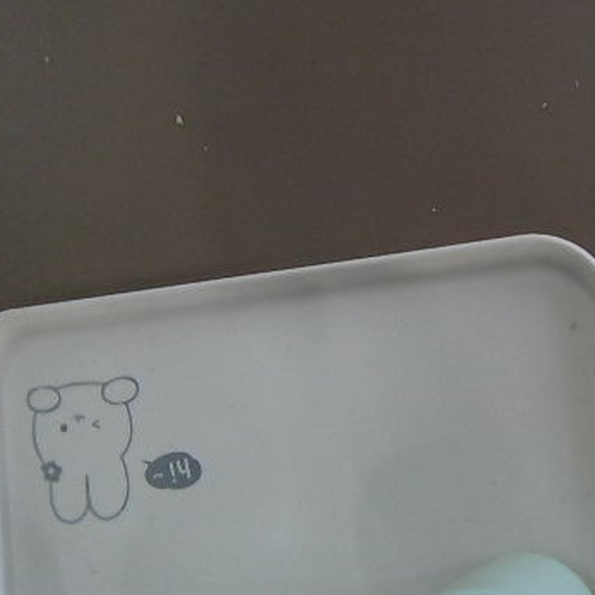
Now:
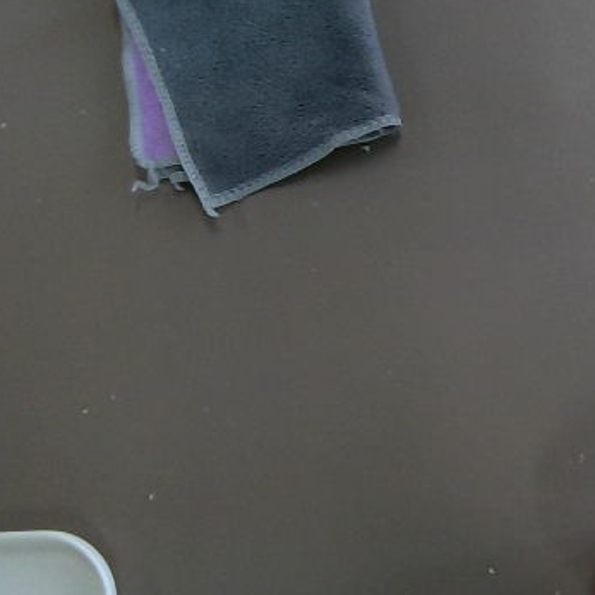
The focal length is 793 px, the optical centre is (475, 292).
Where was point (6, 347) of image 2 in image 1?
[440, 48]
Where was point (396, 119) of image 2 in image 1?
out of view
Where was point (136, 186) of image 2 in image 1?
out of view
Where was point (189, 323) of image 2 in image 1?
out of view
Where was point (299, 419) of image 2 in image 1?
out of view
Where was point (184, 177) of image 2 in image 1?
out of view
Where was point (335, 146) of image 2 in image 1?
out of view
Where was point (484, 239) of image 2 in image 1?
out of view
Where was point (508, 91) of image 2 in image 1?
out of view
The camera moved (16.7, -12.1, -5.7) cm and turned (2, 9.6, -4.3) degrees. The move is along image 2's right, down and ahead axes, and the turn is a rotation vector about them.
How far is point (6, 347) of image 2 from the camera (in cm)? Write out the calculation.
In image 1: (440, 48)
Lens distortion: small
With the camera's turn undone = (440, 48) rotated by (-2, -9.6, 4.3) degrees = (324, 67)
Disparity in x = 324 - 6 = 318 px
Pixels from centre = 324 - 475 = -151 px
Depth = (focal length * move right - pixels from centre * move ahead) / disparity = (793 * 16.7 - (-151) * (-5.7)) / 318 = (13243.1 - 860.7) / 318 = 12382.4 / 318 = 38.9 cm
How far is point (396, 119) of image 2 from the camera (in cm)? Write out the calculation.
In image 1: out of view, so can't triangulate
Estimated depth: about 37.7 cm
